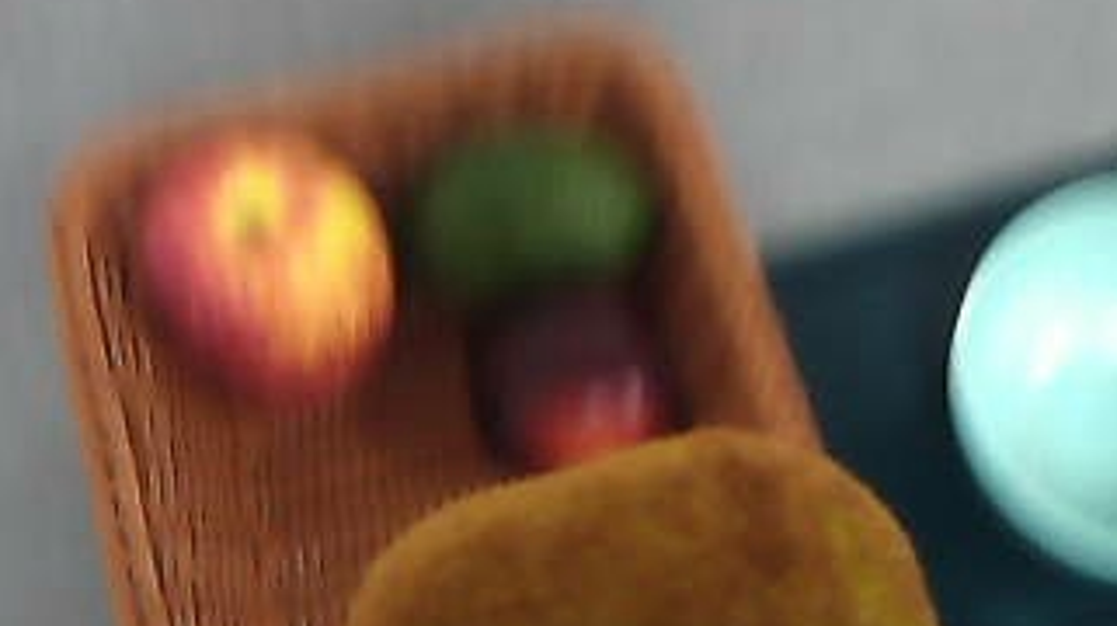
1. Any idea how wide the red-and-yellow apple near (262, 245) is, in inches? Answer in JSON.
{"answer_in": 2.8}
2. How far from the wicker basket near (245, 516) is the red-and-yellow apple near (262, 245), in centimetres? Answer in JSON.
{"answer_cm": 8.5}
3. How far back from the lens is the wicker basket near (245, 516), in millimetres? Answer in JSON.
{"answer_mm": 476}
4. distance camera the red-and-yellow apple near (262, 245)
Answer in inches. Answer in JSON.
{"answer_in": 17.5}
